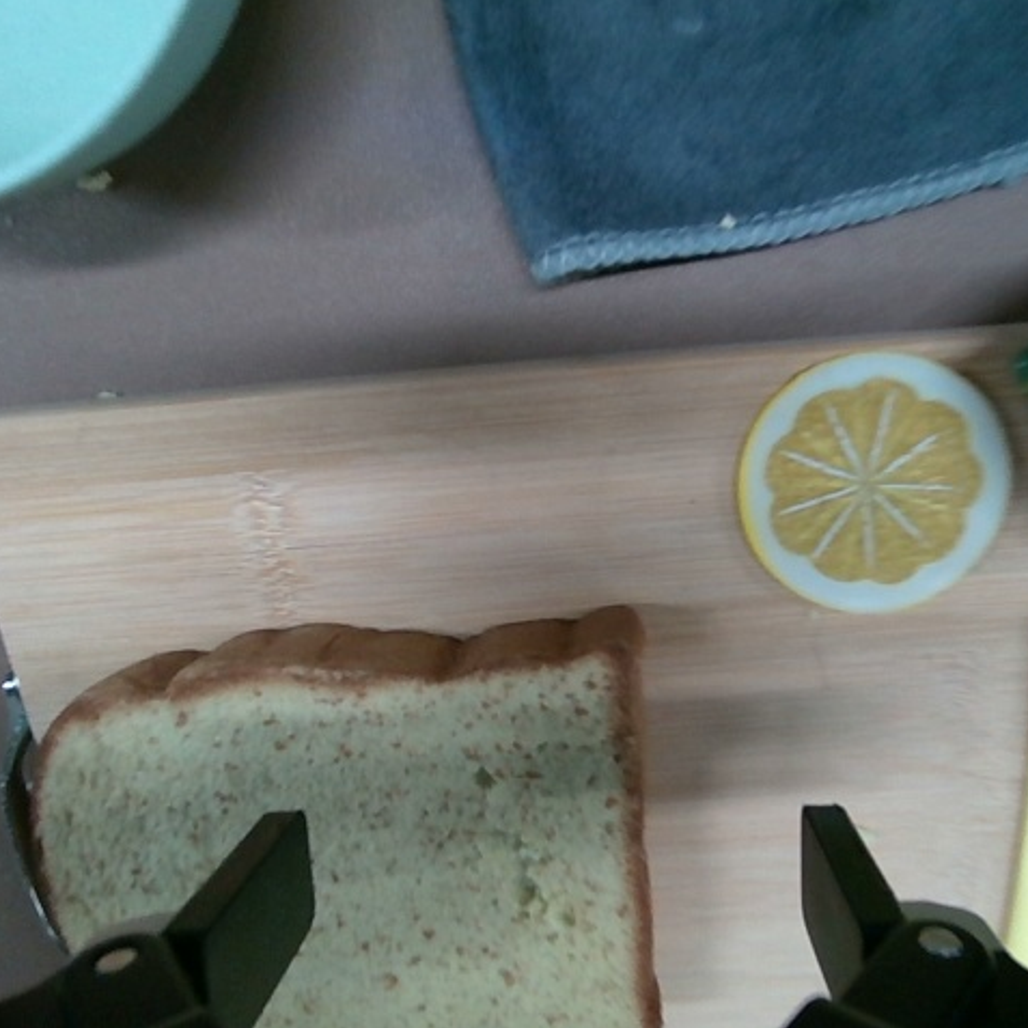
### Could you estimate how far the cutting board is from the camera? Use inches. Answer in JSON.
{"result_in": 7.3}

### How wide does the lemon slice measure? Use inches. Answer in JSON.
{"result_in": 2.3}

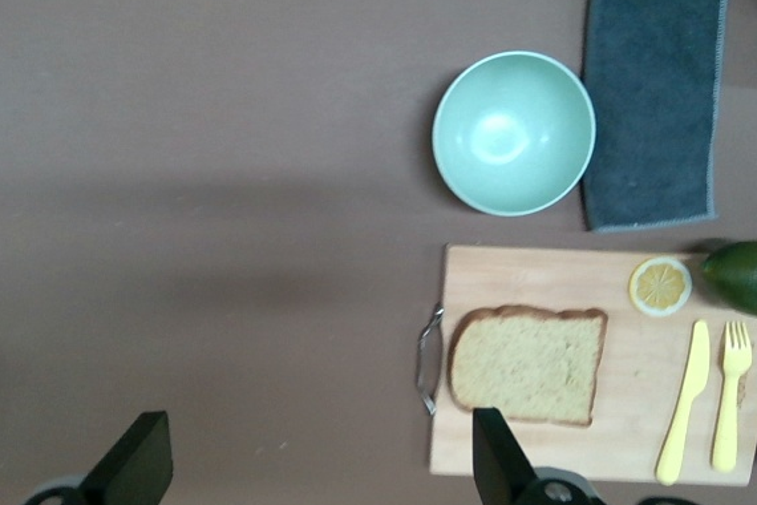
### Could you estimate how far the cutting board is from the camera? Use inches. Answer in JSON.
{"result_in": 19.8}

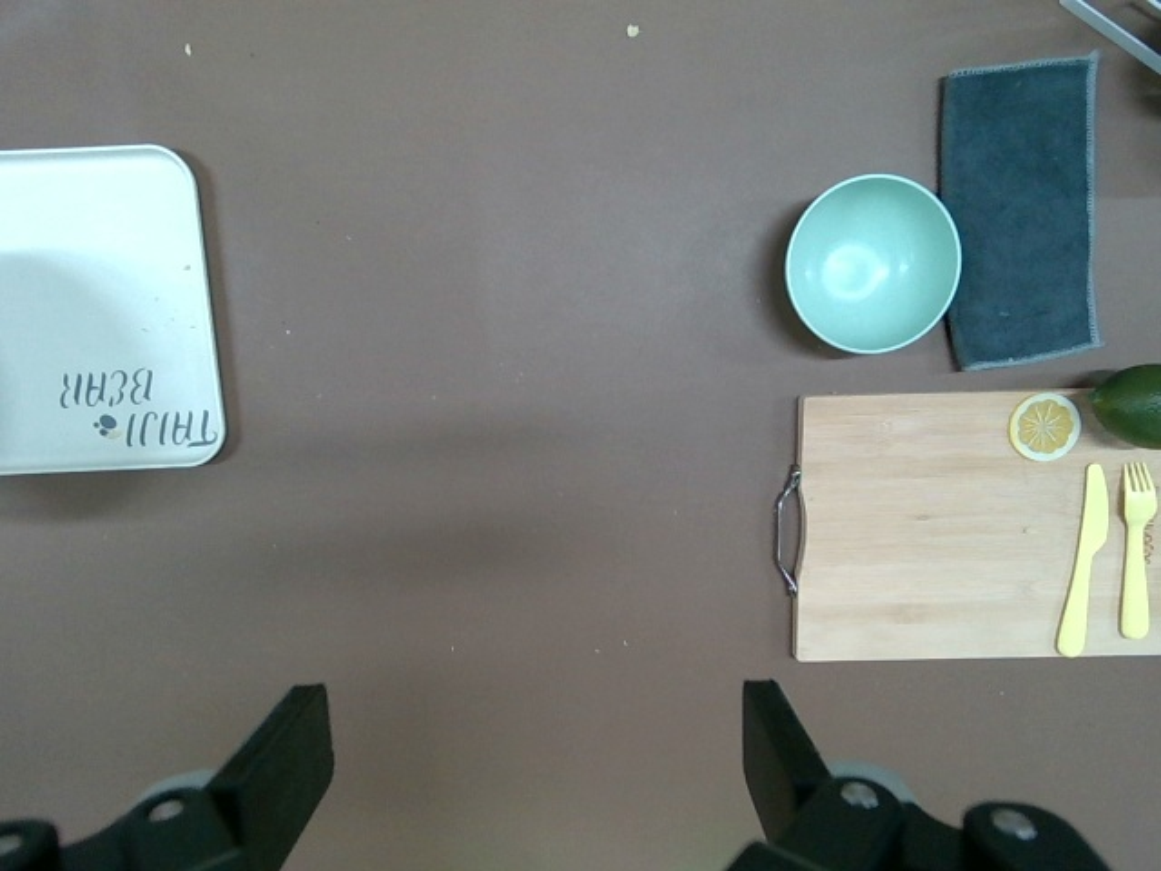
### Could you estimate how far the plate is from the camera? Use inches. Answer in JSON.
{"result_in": 23.7}

